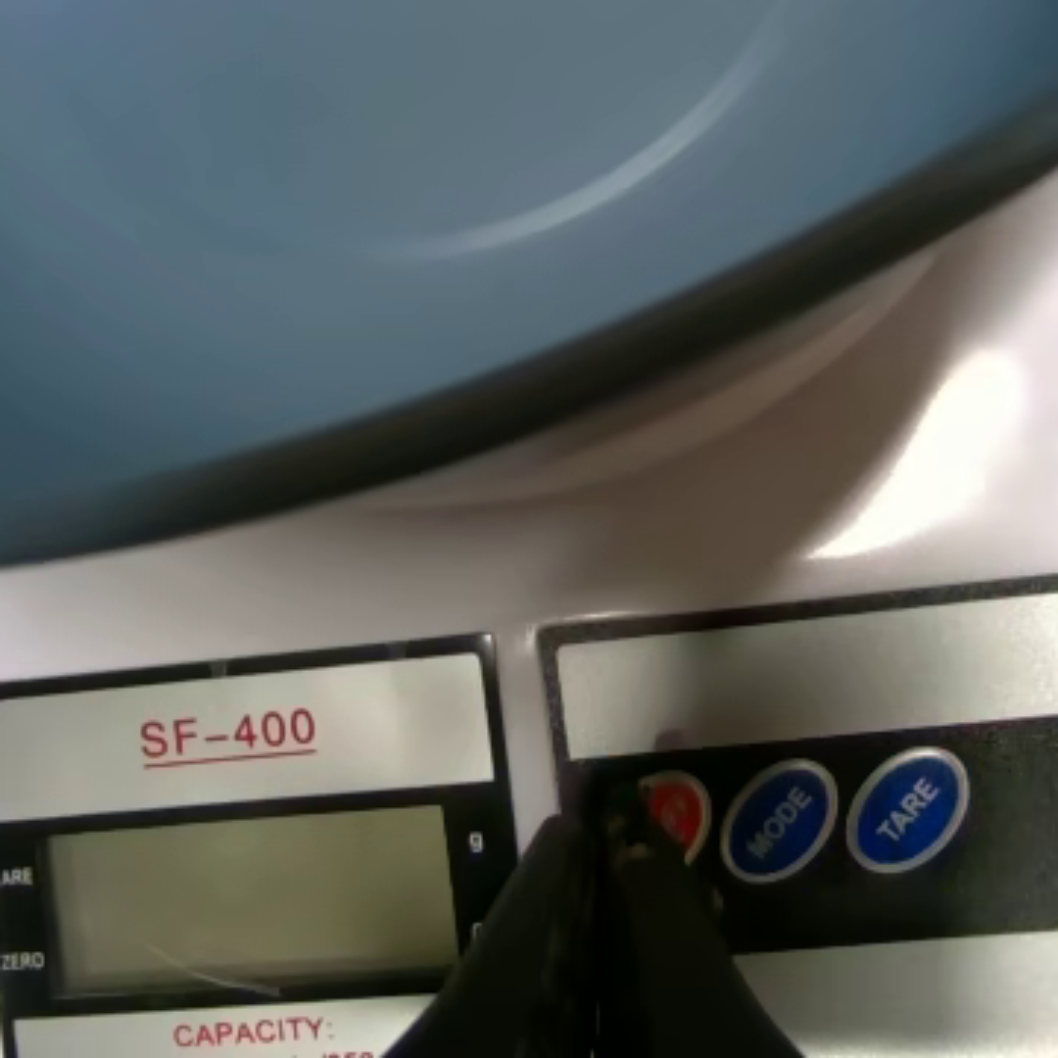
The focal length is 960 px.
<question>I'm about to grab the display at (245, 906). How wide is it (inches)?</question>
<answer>around 0.8 in</answer>
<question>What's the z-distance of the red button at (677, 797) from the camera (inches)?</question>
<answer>around 4.3 in</answer>
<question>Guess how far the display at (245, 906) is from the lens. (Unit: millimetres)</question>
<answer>around 114 mm</answer>
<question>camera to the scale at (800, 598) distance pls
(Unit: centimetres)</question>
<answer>around 10.8 cm</answer>
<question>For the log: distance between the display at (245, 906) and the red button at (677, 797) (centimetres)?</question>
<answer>around 5.4 cm</answer>
